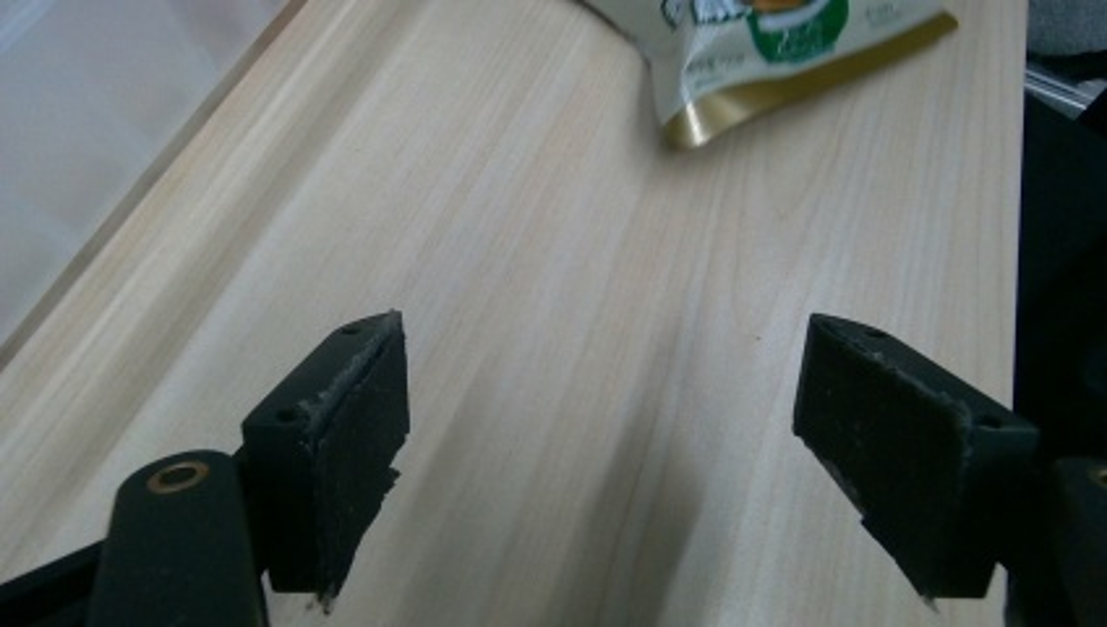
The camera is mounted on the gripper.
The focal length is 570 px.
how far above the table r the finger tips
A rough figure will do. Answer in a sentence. The tool tip's height over the table is 2 centimetres.
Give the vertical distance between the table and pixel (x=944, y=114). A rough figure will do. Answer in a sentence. Pixel (x=944, y=114) is 0 centimetres above the table.
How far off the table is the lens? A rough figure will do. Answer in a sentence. The lens's height over the table is 13 centimetres.
